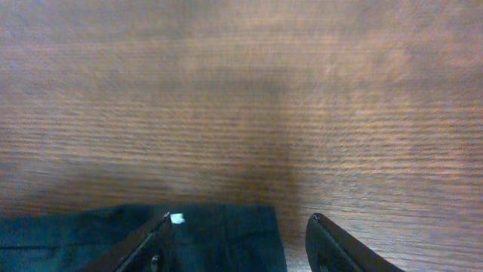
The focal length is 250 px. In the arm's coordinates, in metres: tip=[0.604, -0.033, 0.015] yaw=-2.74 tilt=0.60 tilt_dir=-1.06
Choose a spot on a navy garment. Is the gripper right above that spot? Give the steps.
Navy garment: at (227, 237)
Where the gripper would land: (242, 216)
Gap right in the picture: about -0.007 m
Gap up in the picture: about -0.009 m
Picture right, in the arm's axes = (cos(yaw), sin(yaw)) = (cos(-2.74), sin(-2.74)) = (-0.920, -0.391)
Picture up, in the arm's axes = (-sin(yaw), cos(yaw)) = (0.391, -0.920)
Move = gap right * picture right + gap up * picture up = -0.007 * (-0.920, -0.391) + (-0.009) * (0.391, -0.920) = (0.003, 0.011) m
New position = tip + move = (0.604, -0.033) + (0.003, 0.011) = (0.607, -0.022) m
Distance to move = sqrt(0.003^2 + 0.011^2) = 0.011 m
Lined up (within 0.02 m)? 0.011 < 0.02, so yes
